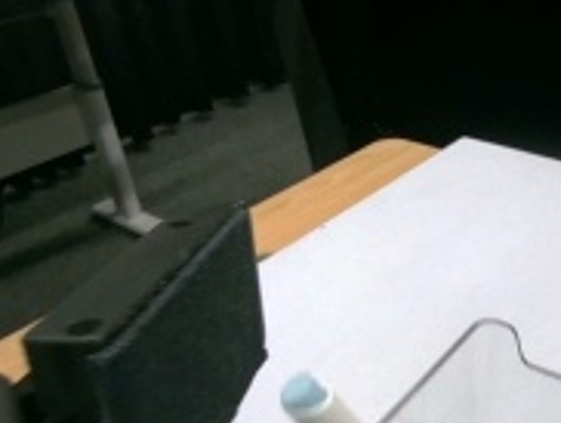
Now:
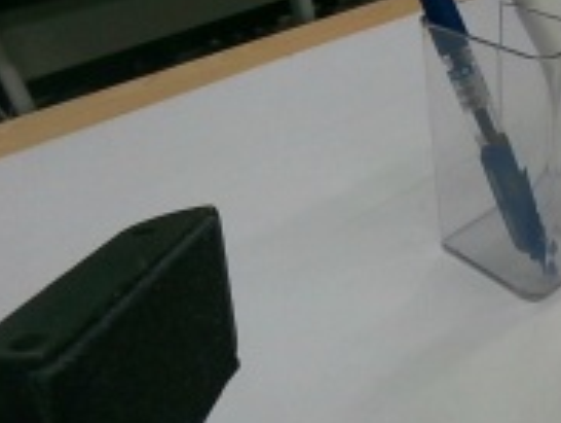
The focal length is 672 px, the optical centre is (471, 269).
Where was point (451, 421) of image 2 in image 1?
out of view
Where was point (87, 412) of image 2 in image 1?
on the gripper
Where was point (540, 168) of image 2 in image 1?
out of view
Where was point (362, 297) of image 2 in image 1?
out of view
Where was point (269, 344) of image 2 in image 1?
out of view
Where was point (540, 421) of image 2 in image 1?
out of view
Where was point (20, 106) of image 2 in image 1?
out of view
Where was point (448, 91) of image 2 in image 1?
out of view
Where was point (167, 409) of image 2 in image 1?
on the gripper
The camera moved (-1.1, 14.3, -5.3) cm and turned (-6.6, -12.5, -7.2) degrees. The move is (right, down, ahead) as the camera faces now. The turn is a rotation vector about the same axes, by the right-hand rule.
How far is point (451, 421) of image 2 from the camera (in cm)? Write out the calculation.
Match in image 1: out of view, so can't triangulate
Depth by eye ≈ 22.9 cm
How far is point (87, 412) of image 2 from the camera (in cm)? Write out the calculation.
Match in image 1: it moves with the camera, so can't triangulate
Depth by eye ≈ 6.5 cm
